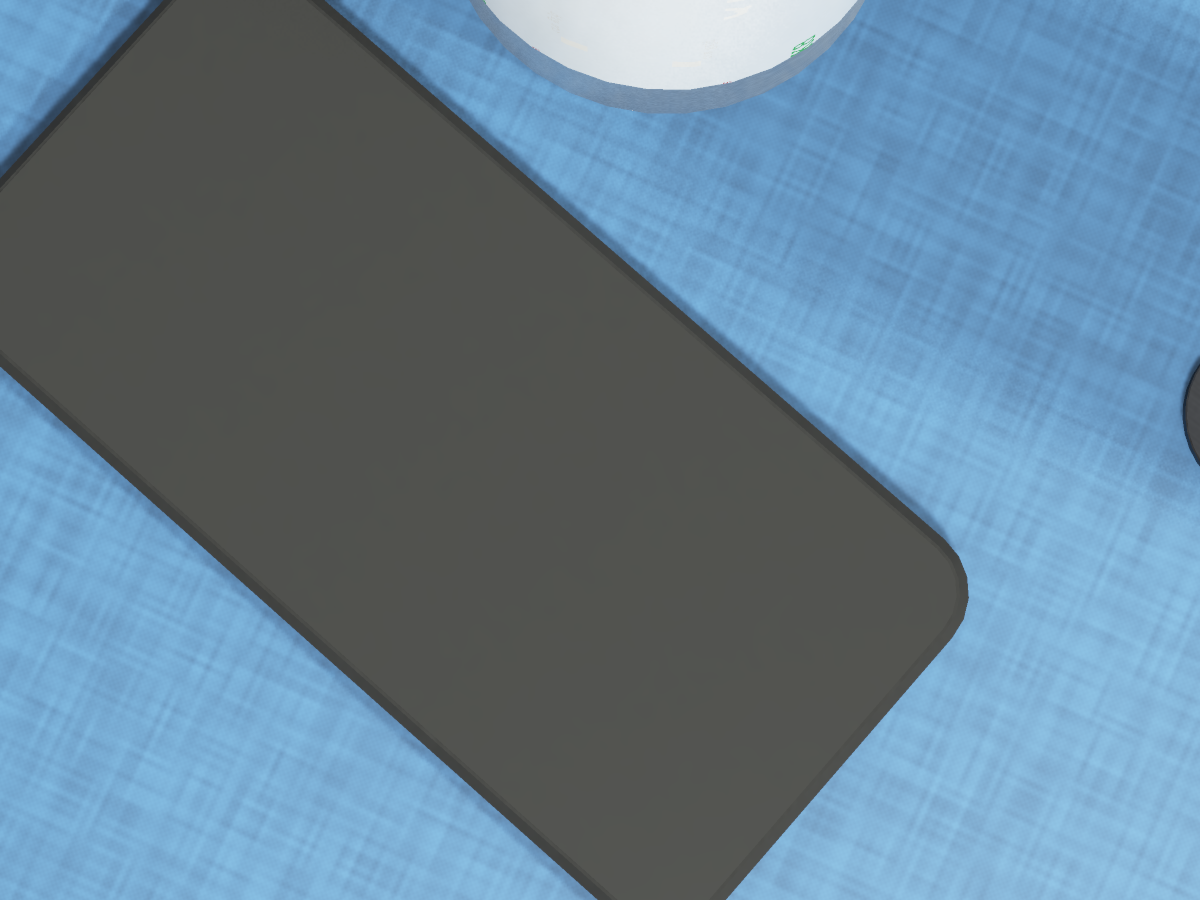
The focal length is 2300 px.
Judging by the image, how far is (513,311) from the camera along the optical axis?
33.3cm

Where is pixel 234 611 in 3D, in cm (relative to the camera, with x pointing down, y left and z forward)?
(2.4, 5.4, 33.8)

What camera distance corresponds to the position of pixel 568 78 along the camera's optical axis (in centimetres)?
33.6

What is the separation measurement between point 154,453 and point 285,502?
0.020m

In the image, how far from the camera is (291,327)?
0.333 metres

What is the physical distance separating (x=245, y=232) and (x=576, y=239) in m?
0.048

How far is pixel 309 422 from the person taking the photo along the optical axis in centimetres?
33.2

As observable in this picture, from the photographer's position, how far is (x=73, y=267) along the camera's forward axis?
334 millimetres

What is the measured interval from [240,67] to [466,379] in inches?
2.23

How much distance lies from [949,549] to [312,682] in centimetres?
9.4

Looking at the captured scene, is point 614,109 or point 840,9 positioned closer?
point 840,9

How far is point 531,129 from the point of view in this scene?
344 millimetres

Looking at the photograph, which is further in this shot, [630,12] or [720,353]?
[720,353]

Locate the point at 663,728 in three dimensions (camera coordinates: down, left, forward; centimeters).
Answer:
(4.0, -0.9, 32.8)

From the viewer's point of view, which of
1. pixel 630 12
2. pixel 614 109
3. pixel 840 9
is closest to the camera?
pixel 630 12

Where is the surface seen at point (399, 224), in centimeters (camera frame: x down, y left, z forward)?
(-3.3, 2.9, 33.4)

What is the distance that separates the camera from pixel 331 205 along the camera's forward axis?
13.17 inches

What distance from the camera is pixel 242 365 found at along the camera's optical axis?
333mm

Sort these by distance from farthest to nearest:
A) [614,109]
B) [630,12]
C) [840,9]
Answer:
[614,109]
[840,9]
[630,12]

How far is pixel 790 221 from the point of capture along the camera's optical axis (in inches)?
13.49

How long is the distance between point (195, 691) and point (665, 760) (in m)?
0.070

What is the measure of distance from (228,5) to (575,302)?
6.7 centimetres
